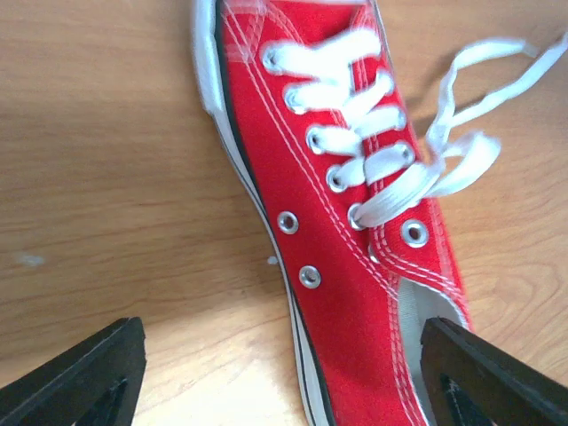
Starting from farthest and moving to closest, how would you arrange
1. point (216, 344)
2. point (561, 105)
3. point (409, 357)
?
point (561, 105)
point (216, 344)
point (409, 357)

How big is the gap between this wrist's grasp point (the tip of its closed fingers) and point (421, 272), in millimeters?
54

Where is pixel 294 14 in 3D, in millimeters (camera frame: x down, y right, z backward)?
(-74, 5, -128)

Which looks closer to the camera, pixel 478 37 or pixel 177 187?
pixel 177 187

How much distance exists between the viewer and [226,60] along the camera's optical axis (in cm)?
12.8

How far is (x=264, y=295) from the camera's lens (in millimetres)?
161

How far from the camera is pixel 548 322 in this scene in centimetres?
23.3

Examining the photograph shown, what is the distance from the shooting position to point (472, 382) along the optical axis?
2.97 inches

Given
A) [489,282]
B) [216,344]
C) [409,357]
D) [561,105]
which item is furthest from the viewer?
[561,105]

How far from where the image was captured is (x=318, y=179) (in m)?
0.123

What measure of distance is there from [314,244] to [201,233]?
0.181ft

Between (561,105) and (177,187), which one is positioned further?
(561,105)

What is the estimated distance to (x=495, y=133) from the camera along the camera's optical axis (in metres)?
0.231

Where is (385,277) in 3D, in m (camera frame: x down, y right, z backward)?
(0.022, 0.036, -0.121)

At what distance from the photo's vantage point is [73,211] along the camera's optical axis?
5.33 inches

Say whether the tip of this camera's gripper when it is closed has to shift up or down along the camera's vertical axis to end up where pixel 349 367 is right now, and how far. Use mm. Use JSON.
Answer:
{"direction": "down", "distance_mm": 22}

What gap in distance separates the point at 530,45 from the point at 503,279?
17.4 cm

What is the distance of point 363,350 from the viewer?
0.122m

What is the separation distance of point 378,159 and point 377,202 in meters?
0.018

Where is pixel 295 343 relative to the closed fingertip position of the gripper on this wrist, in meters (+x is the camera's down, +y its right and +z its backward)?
(0.026, 0.006, -0.067)

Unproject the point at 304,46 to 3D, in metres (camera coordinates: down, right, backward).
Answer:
(-0.062, 0.009, -0.127)

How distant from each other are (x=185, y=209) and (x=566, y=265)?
0.268m

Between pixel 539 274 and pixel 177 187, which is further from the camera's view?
pixel 539 274

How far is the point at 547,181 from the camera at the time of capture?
0.247 metres

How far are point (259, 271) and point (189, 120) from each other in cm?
7.6

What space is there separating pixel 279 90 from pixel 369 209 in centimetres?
5.3

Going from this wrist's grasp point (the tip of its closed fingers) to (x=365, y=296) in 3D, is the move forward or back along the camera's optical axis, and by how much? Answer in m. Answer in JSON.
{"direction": "forward", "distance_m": 0.025}
